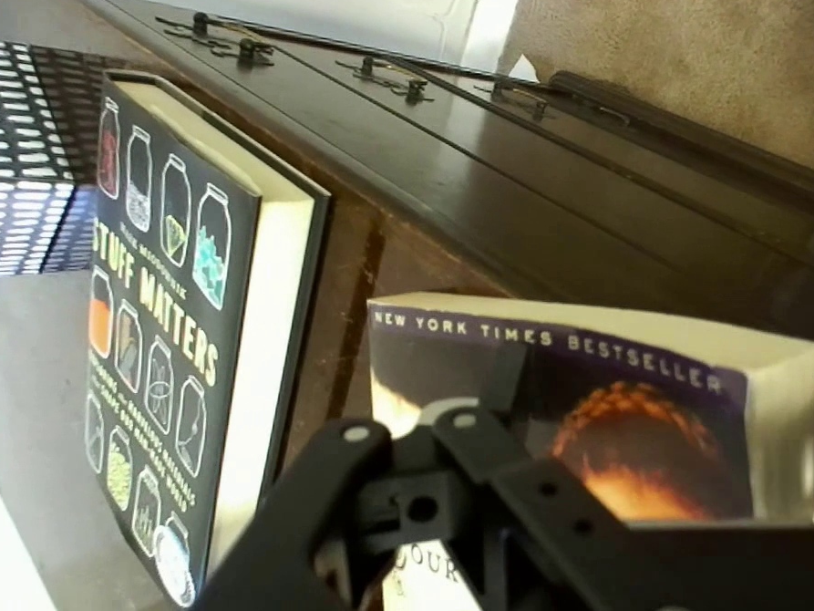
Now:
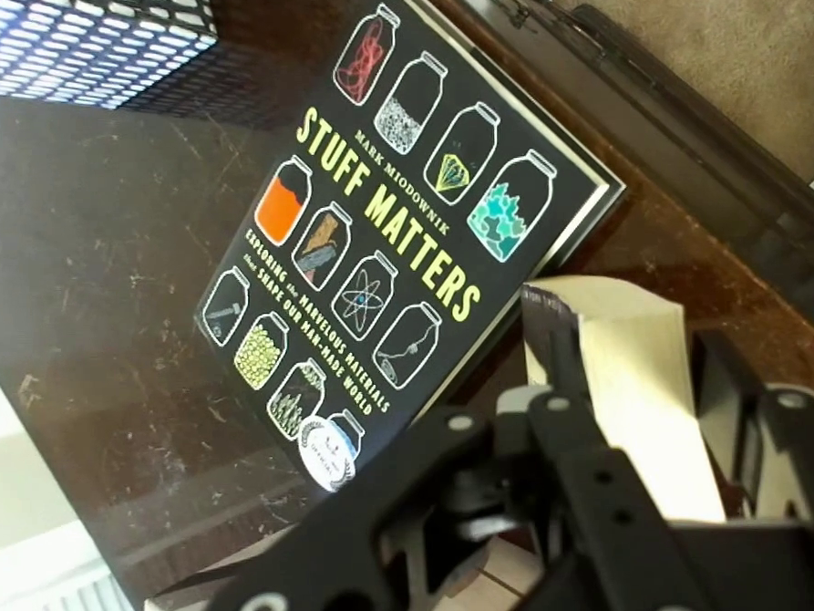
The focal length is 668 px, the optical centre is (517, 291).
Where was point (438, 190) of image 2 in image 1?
[170, 255]
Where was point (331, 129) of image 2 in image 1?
[108, 230]
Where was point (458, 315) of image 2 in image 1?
[210, 380]
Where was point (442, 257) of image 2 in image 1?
[189, 323]
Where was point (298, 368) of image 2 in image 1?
[141, 478]
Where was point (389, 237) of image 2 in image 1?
[158, 318]
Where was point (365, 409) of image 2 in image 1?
[182, 506]
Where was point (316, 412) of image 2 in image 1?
[159, 521]
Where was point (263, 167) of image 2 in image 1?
hidden
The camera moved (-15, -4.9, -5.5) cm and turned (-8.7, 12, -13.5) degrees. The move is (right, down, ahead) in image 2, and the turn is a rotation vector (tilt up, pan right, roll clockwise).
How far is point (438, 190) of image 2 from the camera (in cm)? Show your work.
Same point in image 1: (170, 255)
Lens distortion: small
With the camera's turn undone = (170, 255) rotated by (8.7, -12, 13.5) degrees = (-12, 25)
Disparity in x = -12 - 438 = -450 px
Pixels from centre = -12 - 517 = -529 px
Depth = (focal length · move right - pixels from centre · move ahead) / disparity = (668 · (-15) - (-529) · (-5.5)) / (-450) = (-10020 - 2909.5) / (-450) = -12929.5 / (-450) = 28.7 cm
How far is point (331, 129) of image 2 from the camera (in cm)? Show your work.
Same point in image 1: (108, 230)
Lens distortion: small
With the camera's turn undone = (108, 230) rotated by (8.7, -12, 13.5) degrees = (-92, -29)
Disparity in x = -92 - 331 = -423 px
Pixels from centre = -92 - 517 = -609 px
Depth = (focal length · move right - pixels from centre · move ahead) / disparity = (668 · (-15) - (-609) · (-5.5)) / (-423) = (-10020 - 3349.5) / (-423) = -13369.5 / (-423) = 31.6 cm
